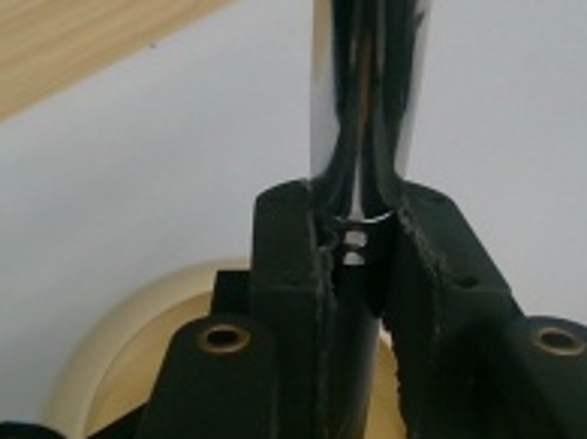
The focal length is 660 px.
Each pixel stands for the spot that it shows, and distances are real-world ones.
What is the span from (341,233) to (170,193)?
199 millimetres

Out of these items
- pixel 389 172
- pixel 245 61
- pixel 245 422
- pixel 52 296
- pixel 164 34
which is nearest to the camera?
pixel 245 422

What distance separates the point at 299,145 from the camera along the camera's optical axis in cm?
30.9

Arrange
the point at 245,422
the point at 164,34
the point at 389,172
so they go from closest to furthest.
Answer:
the point at 245,422
the point at 389,172
the point at 164,34

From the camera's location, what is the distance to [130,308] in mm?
158

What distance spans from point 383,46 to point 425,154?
0.803 ft

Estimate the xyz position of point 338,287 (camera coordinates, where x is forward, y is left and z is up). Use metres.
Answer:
(0.098, -0.007, -0.010)

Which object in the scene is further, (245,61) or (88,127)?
(245,61)

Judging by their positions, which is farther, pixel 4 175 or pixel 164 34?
pixel 164 34

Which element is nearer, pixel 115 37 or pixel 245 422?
pixel 245 422

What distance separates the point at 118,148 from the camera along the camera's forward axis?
292 millimetres

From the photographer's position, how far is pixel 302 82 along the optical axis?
32.9cm

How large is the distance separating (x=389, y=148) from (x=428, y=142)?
9.54 inches

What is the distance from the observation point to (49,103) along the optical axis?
298mm

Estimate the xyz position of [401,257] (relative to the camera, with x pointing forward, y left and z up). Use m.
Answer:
(0.093, -0.015, -0.005)

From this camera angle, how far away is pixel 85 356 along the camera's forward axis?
15.0 centimetres

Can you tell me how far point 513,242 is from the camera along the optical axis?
0.302 metres

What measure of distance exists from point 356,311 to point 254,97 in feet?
0.764

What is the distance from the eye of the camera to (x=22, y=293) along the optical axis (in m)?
0.252

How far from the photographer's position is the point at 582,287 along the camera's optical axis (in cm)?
29.6

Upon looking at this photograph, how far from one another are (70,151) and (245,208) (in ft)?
0.266

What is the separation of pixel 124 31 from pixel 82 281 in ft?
0.520

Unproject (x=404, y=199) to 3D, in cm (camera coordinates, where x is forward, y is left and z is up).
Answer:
(9.9, -1.7, 0.3)
